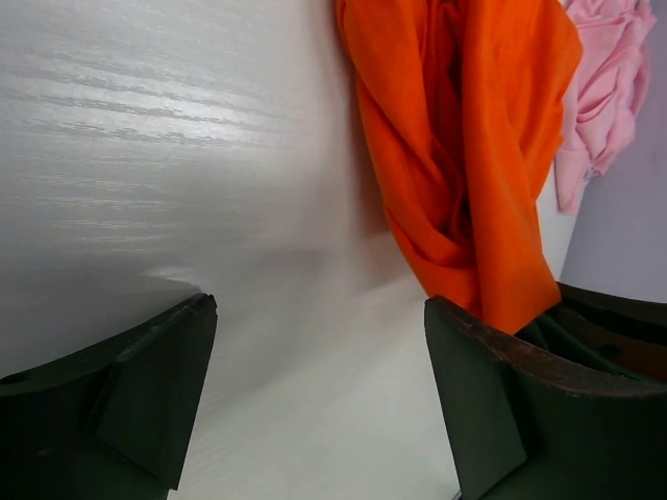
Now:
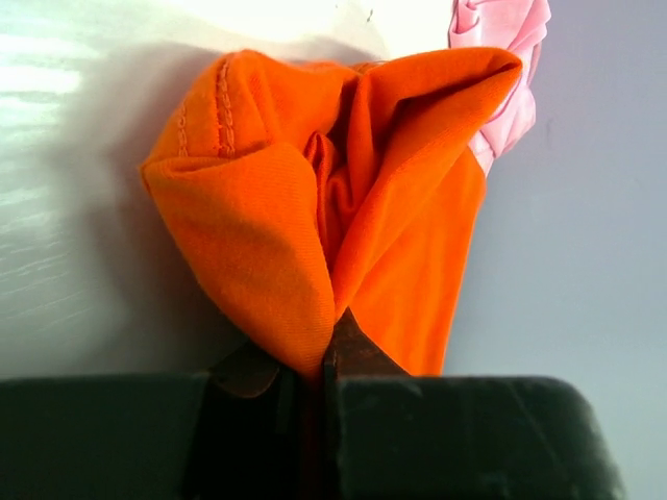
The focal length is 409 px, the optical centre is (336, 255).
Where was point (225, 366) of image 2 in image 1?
on the gripper
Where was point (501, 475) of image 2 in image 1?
on the gripper
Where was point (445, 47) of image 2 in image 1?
hidden
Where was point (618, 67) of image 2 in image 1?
out of view
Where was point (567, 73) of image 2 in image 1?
out of view
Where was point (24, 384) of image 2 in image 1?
on the gripper
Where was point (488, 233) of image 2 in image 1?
[588, 253]
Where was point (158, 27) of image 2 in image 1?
out of view
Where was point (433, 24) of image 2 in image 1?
hidden
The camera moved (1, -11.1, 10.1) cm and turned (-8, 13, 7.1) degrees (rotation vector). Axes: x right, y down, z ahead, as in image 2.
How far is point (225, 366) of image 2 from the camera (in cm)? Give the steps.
Same point in image 1: it moves with the camera, so can't triangulate
Depth ≈ 8.1 cm
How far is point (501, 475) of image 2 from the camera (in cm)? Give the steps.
Same point in image 1: it moves with the camera, so can't triangulate
Depth ≈ 2.9 cm
